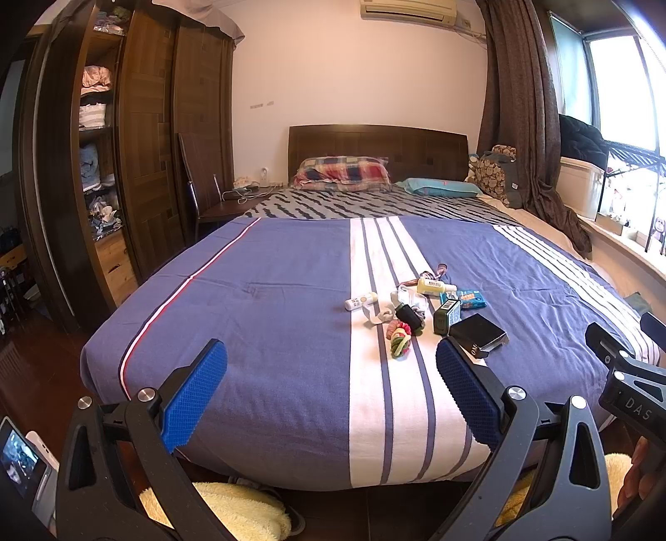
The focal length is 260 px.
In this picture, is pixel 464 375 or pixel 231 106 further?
pixel 231 106

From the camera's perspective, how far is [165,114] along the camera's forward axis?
1129mm

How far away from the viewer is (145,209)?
1151mm

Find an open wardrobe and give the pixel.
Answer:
(97, 137)

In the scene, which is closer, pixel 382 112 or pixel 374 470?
pixel 374 470

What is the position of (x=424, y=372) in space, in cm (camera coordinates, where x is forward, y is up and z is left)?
(31.8, -14.3, -12.4)

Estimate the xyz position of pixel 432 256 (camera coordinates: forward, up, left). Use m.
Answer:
(0.674, 0.034, -0.272)

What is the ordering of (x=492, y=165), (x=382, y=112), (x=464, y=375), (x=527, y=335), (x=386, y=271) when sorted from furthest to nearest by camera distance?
(x=382, y=112)
(x=492, y=165)
(x=386, y=271)
(x=527, y=335)
(x=464, y=375)

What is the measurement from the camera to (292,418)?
272mm

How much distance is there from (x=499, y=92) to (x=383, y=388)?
2.32 metres

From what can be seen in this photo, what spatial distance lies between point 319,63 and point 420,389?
2298 millimetres

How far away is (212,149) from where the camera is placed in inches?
67.73

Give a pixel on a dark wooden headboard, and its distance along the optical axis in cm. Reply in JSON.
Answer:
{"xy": [376, 143], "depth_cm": 183.5}

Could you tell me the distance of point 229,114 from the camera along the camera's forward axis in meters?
1.84

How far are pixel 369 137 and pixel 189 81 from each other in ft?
4.75

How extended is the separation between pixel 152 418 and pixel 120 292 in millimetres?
1490

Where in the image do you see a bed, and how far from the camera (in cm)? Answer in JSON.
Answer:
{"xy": [258, 300], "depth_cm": 49.5}

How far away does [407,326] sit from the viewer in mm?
386

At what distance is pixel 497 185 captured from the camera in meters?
1.51

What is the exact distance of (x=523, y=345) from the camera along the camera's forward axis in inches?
12.93
